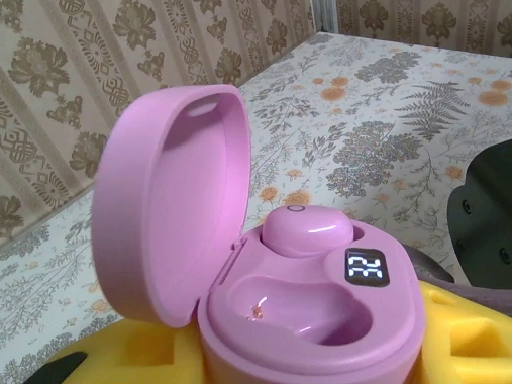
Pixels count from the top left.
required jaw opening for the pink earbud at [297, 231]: 1.2 cm
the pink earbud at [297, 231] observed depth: 8.5 cm
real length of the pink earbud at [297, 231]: 2.0 cm
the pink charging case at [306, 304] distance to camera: 7.1 cm
